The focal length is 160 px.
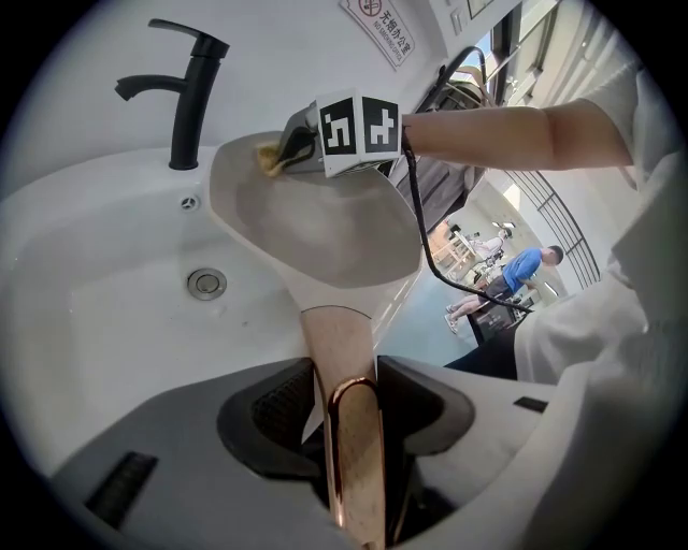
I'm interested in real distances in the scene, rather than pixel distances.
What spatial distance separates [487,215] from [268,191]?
5207mm

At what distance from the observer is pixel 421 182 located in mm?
637

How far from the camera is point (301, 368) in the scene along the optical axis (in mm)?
73

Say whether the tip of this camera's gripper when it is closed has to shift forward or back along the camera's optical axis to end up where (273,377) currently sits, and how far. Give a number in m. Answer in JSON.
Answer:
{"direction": "back", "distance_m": 0.052}

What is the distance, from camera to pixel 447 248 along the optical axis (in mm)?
3079

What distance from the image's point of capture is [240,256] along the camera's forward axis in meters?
0.255

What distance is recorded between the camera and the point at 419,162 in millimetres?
606

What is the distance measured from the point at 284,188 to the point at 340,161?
0.151 m

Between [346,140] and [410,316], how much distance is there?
181.3 centimetres

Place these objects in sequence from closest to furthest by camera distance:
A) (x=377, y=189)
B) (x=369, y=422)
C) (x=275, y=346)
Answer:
(x=369, y=422), (x=275, y=346), (x=377, y=189)

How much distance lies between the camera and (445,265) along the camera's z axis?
3.162 meters

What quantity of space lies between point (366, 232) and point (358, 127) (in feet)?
0.592

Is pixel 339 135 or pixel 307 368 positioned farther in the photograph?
pixel 339 135

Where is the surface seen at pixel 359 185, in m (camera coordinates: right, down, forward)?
(0.030, -0.177, 0.287)

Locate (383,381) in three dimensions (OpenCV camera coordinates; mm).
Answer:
(22, 59, 79)

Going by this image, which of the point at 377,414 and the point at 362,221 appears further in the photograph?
the point at 362,221

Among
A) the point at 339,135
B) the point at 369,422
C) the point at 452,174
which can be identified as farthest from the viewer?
the point at 452,174

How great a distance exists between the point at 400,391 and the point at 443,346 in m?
2.045

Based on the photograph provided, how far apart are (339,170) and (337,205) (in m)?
0.135

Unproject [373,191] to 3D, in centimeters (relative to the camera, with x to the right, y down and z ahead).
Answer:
(5.7, -16.4, 28.8)

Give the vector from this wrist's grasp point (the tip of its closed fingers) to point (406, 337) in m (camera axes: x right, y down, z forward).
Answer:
(0.612, 0.554, 1.371)

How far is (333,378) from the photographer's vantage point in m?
0.083

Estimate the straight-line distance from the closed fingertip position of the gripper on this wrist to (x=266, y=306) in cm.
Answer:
16.9

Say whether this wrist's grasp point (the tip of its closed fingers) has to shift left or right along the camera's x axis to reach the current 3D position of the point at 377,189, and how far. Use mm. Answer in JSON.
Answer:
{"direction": "right", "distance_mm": 57}

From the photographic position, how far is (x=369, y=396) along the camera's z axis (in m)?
0.081

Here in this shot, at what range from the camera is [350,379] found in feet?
0.273
